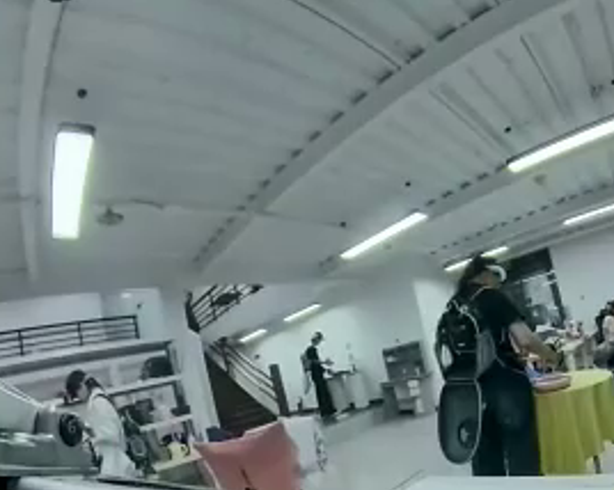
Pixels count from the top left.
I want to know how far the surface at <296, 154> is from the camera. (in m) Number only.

3.129

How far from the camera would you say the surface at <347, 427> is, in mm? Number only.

4236

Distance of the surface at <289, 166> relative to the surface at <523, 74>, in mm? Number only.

1996

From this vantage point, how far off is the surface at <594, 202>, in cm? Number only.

415.9

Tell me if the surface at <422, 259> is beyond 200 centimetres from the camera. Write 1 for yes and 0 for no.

1

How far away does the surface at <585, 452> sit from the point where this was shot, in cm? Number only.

118.3

